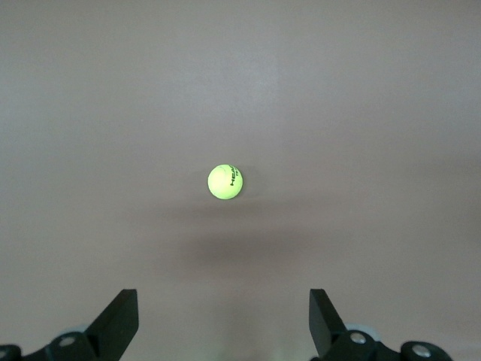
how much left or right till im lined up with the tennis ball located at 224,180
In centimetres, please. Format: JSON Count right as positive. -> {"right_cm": -2.4}
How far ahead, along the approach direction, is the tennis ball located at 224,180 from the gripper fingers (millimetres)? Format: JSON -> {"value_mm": 373}
